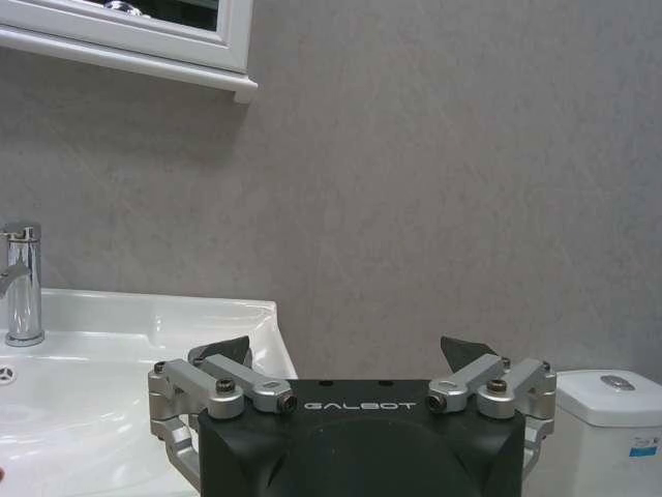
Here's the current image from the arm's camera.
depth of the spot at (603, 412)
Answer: Roughly 86.4 cm from the viewpoint.
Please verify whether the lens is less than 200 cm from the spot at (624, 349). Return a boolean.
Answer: True
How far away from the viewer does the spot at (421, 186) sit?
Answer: Its depth is about 85.5 cm.
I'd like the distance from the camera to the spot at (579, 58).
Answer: Maybe 90.2 cm.
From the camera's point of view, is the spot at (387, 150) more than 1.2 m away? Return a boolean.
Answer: False
